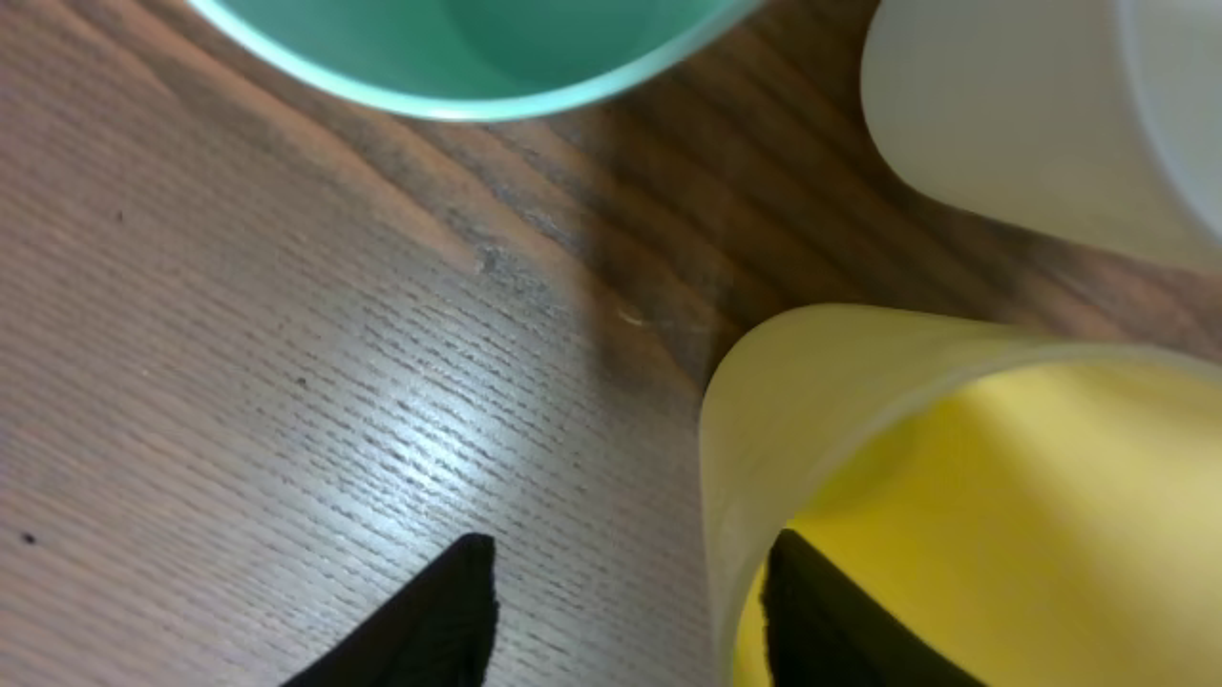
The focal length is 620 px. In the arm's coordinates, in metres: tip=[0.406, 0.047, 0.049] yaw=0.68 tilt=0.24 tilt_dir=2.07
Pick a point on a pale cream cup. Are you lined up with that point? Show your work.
Pale cream cup: at (1032, 115)
Where the gripper would land: (602, 427)
Offset right in the image ≈ 0.050 m
Offset up in the image ≈ 0.065 m
Image right, in the arm's axes = (cos(yaw), sin(yaw)) = (cos(0.68), sin(0.68)) = (0.778, 0.629)
Image up, in the arm's axes = (-sin(yaw), cos(yaw)) = (-0.629, 0.778)
Move = offset right × image right + offset up × image up = 0.050 × (0.778, 0.629) + 0.065 × (-0.629, 0.778) = (-0.002, 0.082) m
New position = tip + move = (0.406, 0.047) + (-0.002, 0.082) = (0.404, 0.129) m
Distance to move = √((-0.002)² + 0.082²) = 0.082 m
Lined up (within 0.02 m)? 0.082 ≥ 0.02, so no
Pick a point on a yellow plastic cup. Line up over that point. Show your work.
Yellow plastic cup: at (955, 516)
Where the gripper would land: (602, 427)
Offset right in the image ≈ 0.075 m
Offset up in the image ≈ -0.011 m
Image right, in the arm's axes = (cos(yaw), sin(yaw)) = (cos(0.68), sin(0.68)) = (0.778, 0.629)
Image up, in the arm's axes = (-sin(yaw), cos(yaw)) = (-0.629, 0.778)
Move = offset right × image right + offset up × image up = 0.075 × (0.778, 0.629) + (-0.011) × (-0.629, 0.778) = (0.065, 0.039) m
New position = tip + move = (0.406, 0.047) + (0.065, 0.039) = (0.471, 0.086) m
Distance to move = √(0.065² + 0.039²) = 0.076 m
Lined up before moving (within 0.02 m)? 0.076 ≥ 0.02, so no
